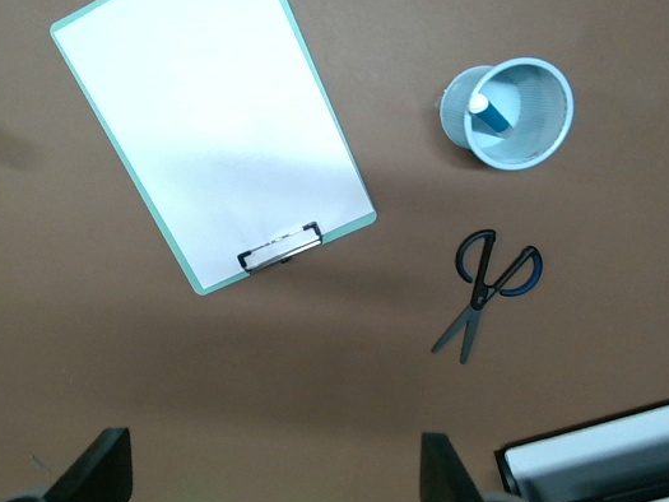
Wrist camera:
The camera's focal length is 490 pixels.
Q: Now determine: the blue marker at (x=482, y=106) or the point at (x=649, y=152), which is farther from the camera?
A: The point at (x=649, y=152).
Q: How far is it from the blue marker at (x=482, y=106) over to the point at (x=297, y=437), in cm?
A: About 44.8 cm.
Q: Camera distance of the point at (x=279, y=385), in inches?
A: About 23.5 in.
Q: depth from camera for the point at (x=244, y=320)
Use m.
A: About 0.569 m.
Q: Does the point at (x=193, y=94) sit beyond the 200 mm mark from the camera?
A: Yep.
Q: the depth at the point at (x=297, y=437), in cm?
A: About 61.9 cm.
